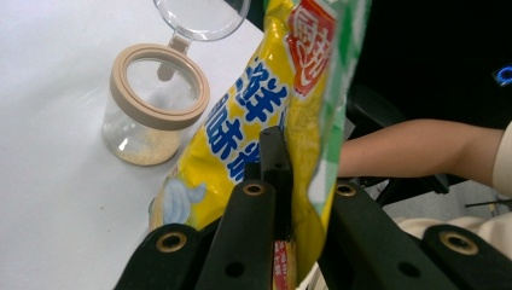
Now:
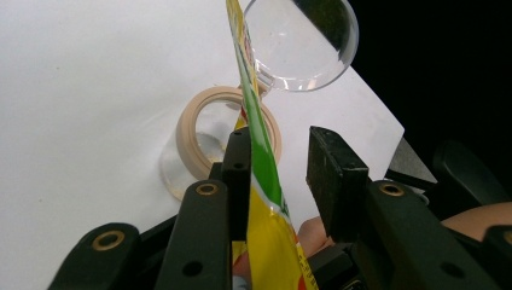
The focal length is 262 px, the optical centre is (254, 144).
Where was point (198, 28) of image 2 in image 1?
[117, 13]
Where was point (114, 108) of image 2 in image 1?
[44, 88]
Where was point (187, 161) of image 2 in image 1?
[126, 105]
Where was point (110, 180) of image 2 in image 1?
[54, 152]
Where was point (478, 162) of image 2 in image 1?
[383, 101]
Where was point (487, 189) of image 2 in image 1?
[392, 120]
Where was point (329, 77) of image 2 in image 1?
[235, 23]
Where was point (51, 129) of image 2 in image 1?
out of view
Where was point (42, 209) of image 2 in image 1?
out of view
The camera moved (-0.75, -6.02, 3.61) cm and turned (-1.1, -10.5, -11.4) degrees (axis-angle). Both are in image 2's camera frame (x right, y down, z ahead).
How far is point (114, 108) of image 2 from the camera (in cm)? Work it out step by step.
In image 1: (44, 88)
Lens distortion: small
With the camera's turn undone = (44, 88) rotated by (1.1, 10.5, 11.4) degrees = (126, 58)
Parallax in y = 58 − 108 = -50 px
Pixels from centre = 58 − 144 = -86 px
Depth = (focal length × move down − pixels from centre × move ahead) ÷ parallax = (262 × (-6.02) − (-86) × 3.61) ÷ (-50) = (-1577.24 − (-310.46)) ÷ (-50) = -1266.78 ÷ (-50) = 25.3 cm
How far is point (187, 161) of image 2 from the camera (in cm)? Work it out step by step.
In image 1: (126, 105)
Lens distortion: small
With the camera's turn undone = (126, 105) rotated by (1.1, 10.5, 11.4) degrees = (190, 84)
Parallax in y = 84 − 161 = -77 px
Pixels from centre = 84 − 144 = -60 px
Depth = (focal length × move down − pixels from centre × move ahead) ÷ parallax = (262 × (-6.02) − (-60) × 3.61) ÷ (-77) = (-1577.24 − (-216.6)) ÷ (-77) = -1360.64 ÷ (-77) = 17.7 cm
